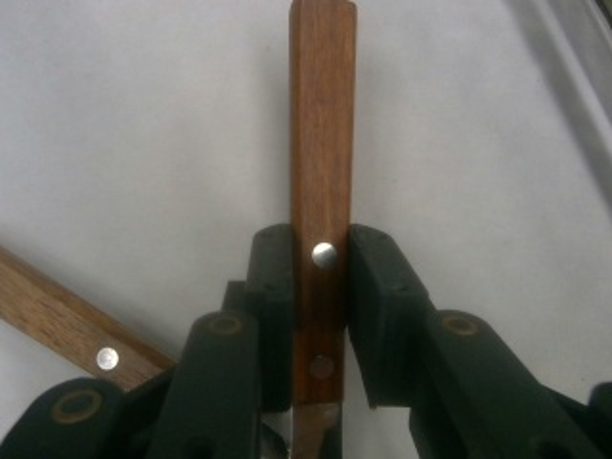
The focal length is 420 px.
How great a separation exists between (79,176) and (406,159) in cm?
9.9

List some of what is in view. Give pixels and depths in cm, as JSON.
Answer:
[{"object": "knife", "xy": [322, 171], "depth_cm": 8.5}]

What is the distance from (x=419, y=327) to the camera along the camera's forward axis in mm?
70

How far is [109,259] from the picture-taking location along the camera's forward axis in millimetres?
121

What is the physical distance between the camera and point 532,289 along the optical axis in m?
0.124

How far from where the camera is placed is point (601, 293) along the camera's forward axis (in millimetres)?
124

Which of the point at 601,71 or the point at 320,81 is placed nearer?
the point at 320,81

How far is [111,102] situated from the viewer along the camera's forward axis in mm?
125

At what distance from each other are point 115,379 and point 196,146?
0.227ft

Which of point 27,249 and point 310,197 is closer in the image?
point 310,197

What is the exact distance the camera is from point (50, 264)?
120 mm

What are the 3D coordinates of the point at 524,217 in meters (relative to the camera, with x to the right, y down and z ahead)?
(0.064, -0.004, 0.125)

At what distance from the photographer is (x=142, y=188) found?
123 millimetres

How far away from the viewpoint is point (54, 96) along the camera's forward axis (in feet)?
0.408

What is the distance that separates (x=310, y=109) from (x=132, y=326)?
82mm

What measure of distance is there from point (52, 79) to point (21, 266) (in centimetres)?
5.9

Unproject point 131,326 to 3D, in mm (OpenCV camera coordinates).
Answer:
(-52, 28, 119)
